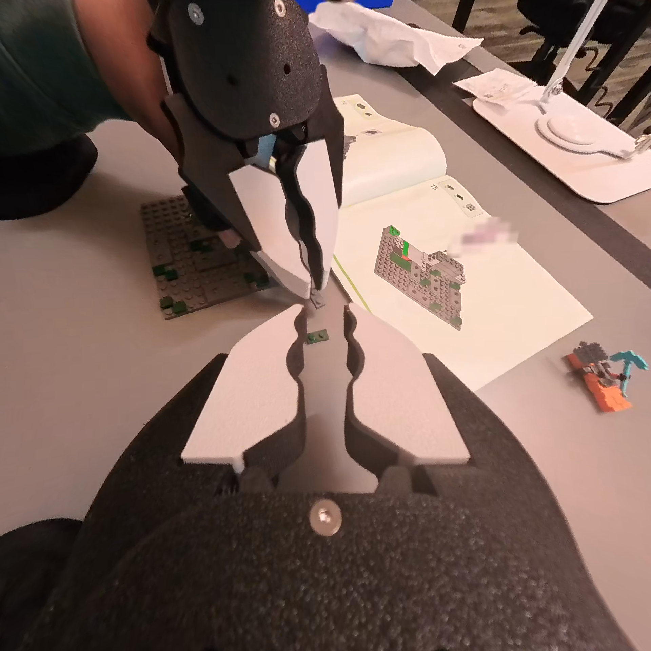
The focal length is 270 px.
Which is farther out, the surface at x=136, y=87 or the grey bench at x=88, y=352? the grey bench at x=88, y=352
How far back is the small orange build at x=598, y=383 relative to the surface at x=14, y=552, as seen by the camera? around 6.3 cm
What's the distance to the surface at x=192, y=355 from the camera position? around 19.3 cm
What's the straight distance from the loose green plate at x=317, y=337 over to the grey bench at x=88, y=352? around 15.9 cm
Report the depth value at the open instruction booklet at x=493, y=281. around 23.8 cm
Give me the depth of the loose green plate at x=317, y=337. around 20.3 cm
